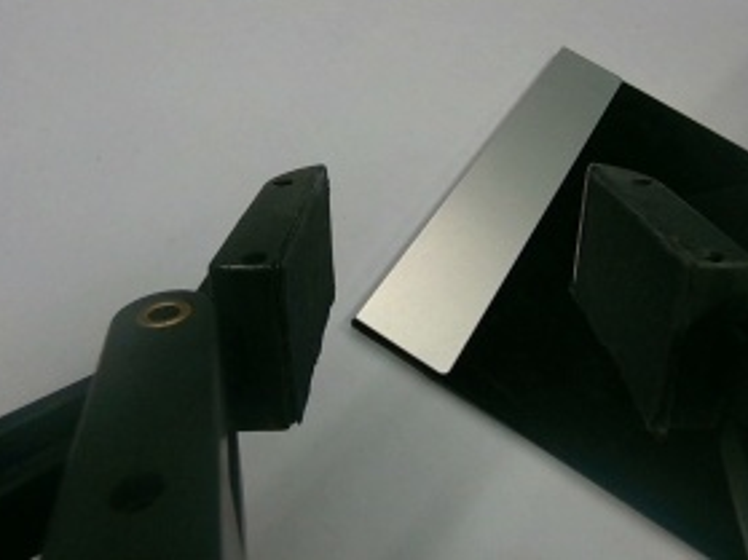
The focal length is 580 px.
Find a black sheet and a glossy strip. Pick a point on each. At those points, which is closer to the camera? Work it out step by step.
Black sheet: at (684, 170), depth ~ 22.5 cm
Glossy strip: at (497, 221), depth ~ 19.1 cm
Depths: 19.1 < 22.5
Closer: glossy strip
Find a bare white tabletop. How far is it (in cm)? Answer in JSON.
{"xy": [119, 49], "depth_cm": 19.8}
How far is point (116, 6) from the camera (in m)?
0.209
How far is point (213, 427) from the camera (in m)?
0.058
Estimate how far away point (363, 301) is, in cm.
16.4
